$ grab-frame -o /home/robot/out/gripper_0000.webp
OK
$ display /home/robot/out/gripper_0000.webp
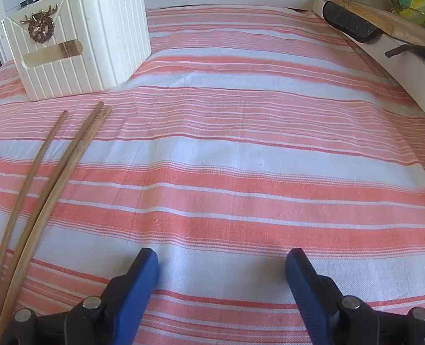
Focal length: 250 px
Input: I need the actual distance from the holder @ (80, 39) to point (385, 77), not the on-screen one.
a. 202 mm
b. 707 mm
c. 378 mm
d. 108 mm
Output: c
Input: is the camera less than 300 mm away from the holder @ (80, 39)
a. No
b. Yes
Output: b
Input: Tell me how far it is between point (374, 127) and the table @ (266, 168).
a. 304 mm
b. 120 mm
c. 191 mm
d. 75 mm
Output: b
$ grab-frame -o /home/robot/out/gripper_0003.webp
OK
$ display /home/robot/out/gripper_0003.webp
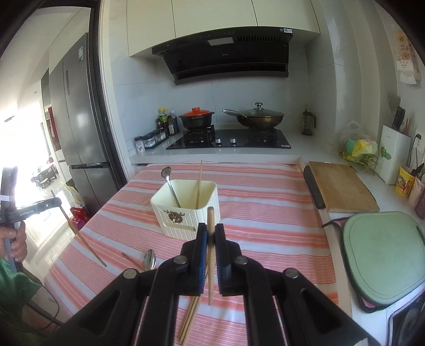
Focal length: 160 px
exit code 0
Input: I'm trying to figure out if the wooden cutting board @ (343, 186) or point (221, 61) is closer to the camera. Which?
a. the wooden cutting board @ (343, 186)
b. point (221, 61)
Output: a
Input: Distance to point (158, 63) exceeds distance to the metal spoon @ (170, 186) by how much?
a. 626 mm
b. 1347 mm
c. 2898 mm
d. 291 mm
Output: a
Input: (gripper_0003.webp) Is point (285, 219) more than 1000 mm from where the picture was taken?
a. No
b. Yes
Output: a
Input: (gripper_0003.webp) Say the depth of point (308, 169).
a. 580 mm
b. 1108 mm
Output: a
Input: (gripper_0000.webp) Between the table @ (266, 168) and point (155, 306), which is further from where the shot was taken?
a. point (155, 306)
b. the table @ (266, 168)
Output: b
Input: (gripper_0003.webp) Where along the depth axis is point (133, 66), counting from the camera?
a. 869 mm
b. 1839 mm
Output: a
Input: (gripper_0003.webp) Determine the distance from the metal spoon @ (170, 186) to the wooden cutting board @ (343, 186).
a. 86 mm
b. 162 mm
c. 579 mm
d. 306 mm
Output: c
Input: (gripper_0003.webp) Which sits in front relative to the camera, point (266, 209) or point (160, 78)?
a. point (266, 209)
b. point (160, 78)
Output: a
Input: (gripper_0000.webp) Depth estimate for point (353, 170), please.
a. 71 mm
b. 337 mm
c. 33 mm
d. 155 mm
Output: d
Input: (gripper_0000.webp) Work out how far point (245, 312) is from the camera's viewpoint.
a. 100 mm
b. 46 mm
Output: a
